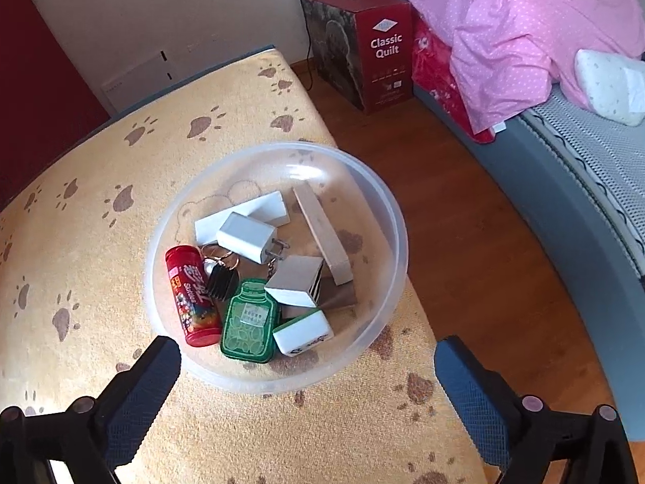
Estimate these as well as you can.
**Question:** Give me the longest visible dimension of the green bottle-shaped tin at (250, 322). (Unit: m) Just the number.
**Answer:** 0.065

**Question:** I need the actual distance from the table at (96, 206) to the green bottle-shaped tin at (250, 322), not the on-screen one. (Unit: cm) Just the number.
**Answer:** 31.4

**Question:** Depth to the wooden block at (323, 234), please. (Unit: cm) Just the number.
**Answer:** 23.2

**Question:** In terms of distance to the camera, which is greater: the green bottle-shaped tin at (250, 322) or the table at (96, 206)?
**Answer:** table

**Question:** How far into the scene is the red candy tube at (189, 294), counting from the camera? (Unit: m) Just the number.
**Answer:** 0.240

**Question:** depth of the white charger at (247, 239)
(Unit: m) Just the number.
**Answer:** 0.248

